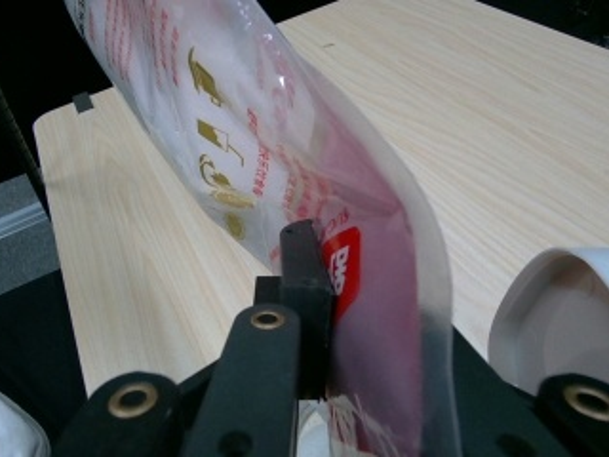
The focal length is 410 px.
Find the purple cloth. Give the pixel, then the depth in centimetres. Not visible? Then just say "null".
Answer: null
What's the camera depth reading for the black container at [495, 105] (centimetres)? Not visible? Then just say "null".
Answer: null
